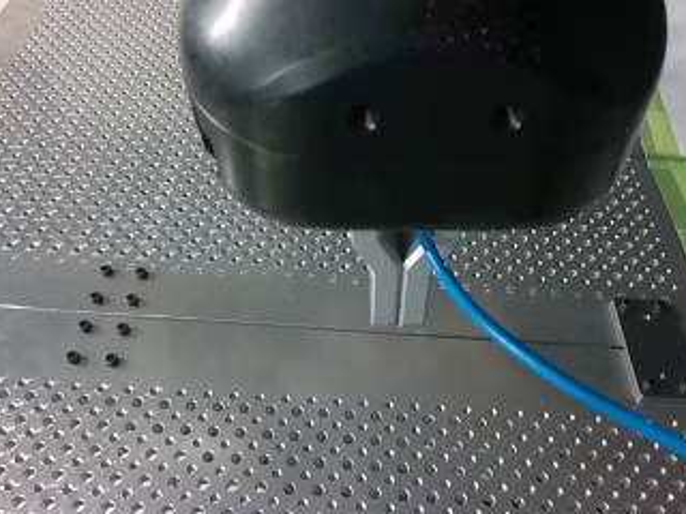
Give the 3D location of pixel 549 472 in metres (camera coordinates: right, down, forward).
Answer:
(0.150, 0.156, 0.467)

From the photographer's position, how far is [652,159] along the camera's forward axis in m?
0.72

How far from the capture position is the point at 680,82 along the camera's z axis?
2.733 ft

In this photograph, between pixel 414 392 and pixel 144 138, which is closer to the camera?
pixel 414 392

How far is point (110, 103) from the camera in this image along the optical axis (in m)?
0.74

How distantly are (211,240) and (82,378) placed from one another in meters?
0.17

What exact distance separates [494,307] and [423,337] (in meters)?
0.07

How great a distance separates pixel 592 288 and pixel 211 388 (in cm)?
34.7

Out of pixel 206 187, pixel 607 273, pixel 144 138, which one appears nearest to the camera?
pixel 607 273

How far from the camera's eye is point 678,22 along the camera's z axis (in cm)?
93.5

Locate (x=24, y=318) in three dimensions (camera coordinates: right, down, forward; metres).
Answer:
(-0.261, 0.050, 0.538)

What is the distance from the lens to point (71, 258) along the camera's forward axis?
58.3 centimetres

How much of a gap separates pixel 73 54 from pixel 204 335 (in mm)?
459

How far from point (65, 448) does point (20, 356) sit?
3.64 inches

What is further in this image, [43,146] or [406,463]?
[43,146]

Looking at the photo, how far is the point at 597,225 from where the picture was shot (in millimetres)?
642

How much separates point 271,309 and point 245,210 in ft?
0.41

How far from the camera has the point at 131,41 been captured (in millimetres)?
824

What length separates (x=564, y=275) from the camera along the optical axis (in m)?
0.60

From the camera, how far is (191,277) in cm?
57.4

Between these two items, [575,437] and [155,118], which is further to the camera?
[155,118]

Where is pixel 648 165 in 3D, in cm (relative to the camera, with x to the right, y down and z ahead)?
(33.1, -9.9, 70.8)

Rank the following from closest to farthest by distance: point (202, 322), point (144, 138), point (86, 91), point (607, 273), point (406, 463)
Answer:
point (406, 463) → point (202, 322) → point (607, 273) → point (144, 138) → point (86, 91)
